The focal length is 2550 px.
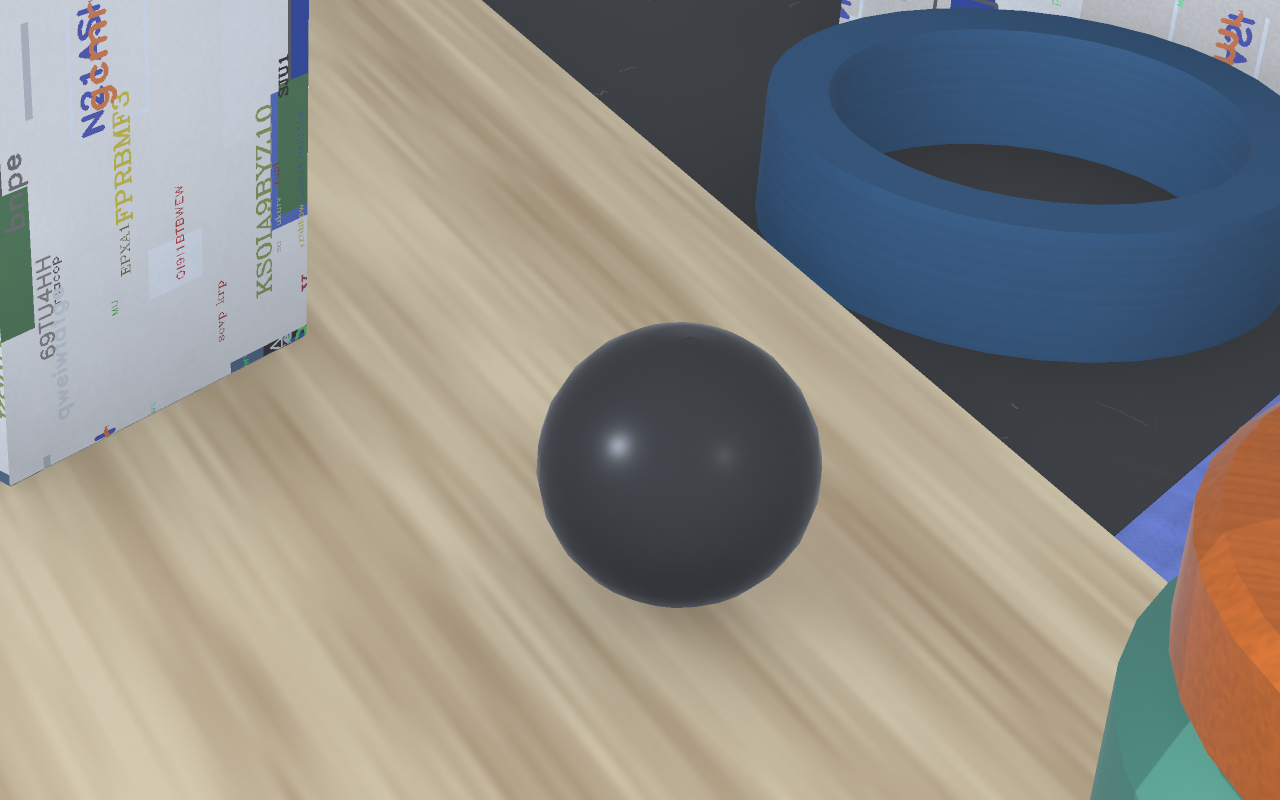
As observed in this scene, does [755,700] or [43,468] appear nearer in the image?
[755,700]

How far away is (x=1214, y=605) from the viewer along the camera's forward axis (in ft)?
0.650

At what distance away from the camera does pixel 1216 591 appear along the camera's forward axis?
0.653ft

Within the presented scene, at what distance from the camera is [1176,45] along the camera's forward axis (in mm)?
487

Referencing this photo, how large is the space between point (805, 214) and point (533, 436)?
88 mm

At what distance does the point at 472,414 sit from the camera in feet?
1.233

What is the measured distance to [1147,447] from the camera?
0.402 m

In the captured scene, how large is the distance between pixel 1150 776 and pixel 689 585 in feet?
0.395

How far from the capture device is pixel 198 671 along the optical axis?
31.7cm

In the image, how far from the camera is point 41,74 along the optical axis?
0.326 metres

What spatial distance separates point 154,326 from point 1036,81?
0.202 meters

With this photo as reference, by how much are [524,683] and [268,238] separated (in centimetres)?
9.1

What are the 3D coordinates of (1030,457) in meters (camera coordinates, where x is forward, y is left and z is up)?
(0.397, -0.061, -0.009)

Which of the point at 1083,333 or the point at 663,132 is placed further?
the point at 663,132

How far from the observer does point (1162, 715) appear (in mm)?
210

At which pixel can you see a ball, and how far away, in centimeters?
(679,465), 31.3 centimeters

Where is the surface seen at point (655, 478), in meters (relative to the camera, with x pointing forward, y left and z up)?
(0.314, -0.002, -0.010)

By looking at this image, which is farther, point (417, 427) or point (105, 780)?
point (417, 427)
